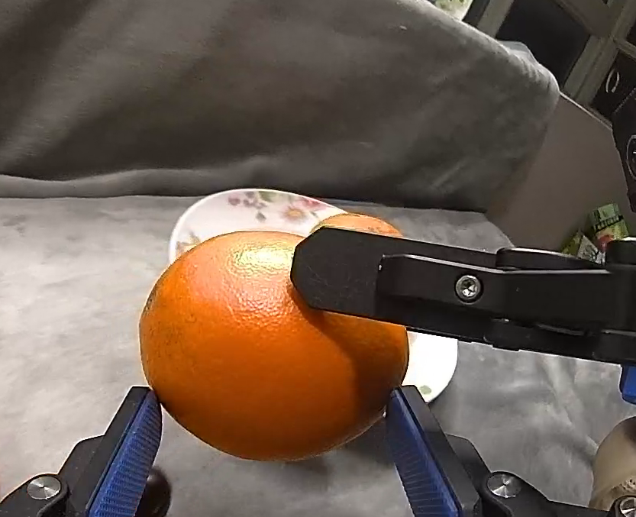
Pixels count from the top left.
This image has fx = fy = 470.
Query: Q: distance between the spot at pixel x=138, y=289 and the spot at pixel x=227, y=477 in inches? Just the number.
Result: 4.6
Query: What's the distance between the spot at pixel x=17, y=318 and the spot at pixel x=11, y=1 in inches? Just the number.
Result: 6.8
Query: Find the depth of the spot at pixel x=435, y=365. Use inches. Just the number.
Result: 10.2
Query: Could you work out the distance between the spot at pixel x=435, y=365 and the spot at pixel x=201, y=375 in inches? Just the number.
Result: 7.3
Query: Looking at this photo, is the spot at pixel x=544, y=45 or the spot at pixel x=227, y=477 farther from where the picture was taken?
Result: spot at pixel x=544, y=45
Query: How far does the spot at pixel x=17, y=318 lie from the point of view of this shot in inches? Just the number.
Result: 7.6
